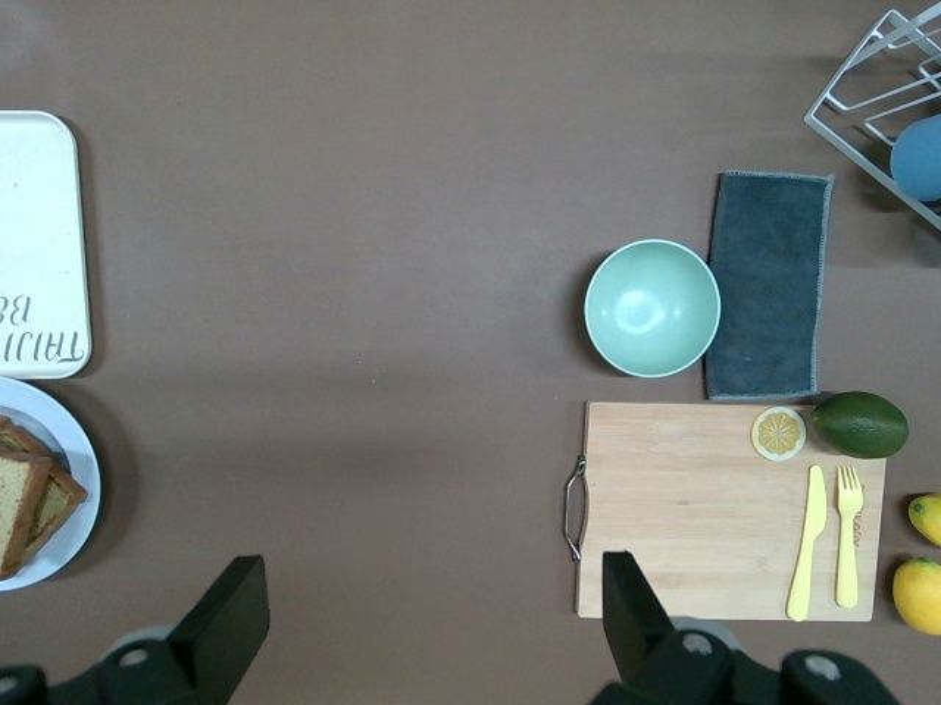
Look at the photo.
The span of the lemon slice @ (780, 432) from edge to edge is 6 centimetres.
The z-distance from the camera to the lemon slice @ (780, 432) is 60 centimetres.
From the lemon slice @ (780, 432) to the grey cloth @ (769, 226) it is 22 centimetres.
